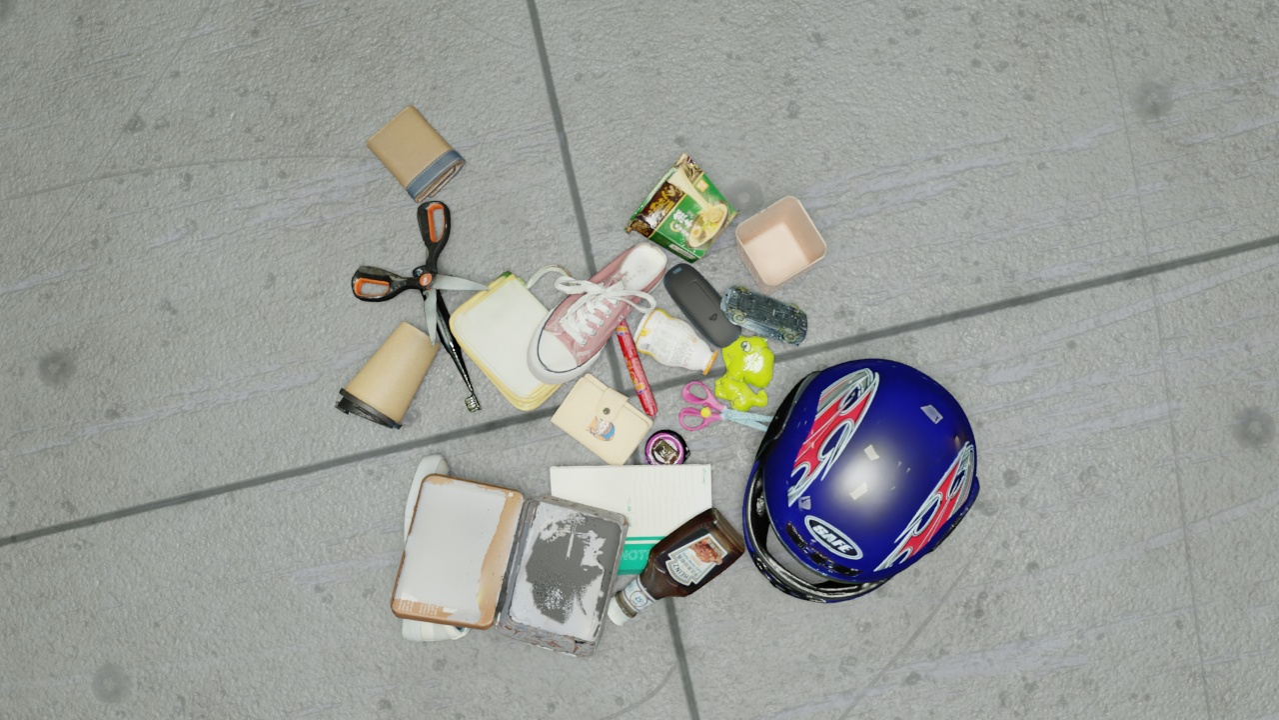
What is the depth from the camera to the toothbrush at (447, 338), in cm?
124.6
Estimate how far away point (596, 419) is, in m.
1.207
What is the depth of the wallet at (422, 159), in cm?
127.0
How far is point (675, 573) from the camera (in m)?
1.154
